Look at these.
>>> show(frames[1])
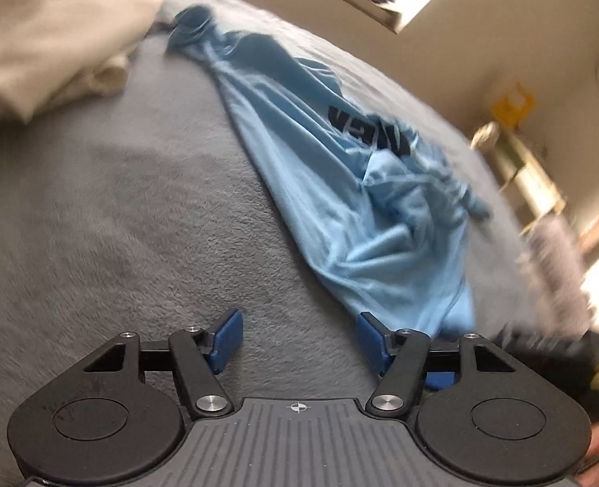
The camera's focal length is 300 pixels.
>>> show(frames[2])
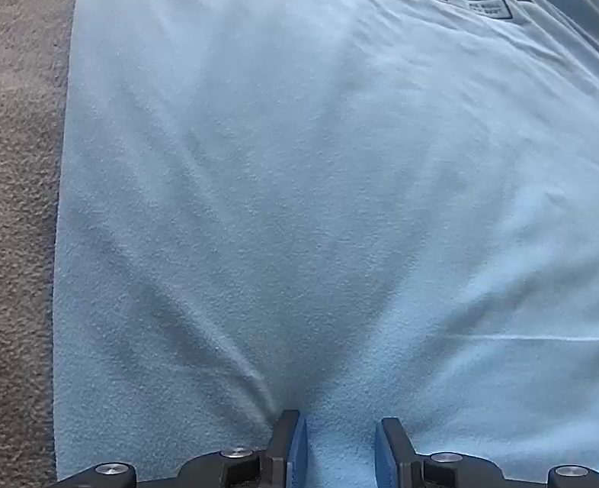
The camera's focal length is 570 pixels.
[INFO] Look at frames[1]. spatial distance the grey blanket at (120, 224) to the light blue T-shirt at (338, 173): 6.7 inches
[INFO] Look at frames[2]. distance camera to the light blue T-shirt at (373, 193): 7.3 inches
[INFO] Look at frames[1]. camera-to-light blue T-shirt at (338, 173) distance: 9.3 inches
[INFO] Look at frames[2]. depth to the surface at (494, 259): 7.4 inches
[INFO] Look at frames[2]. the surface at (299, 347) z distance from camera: 5.7 inches
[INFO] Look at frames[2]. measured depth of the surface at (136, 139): 6.5 inches
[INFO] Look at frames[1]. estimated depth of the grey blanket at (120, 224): 4.7 inches
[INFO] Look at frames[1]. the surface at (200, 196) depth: 6.0 inches
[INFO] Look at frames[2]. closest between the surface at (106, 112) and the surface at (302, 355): The surface at (302, 355)
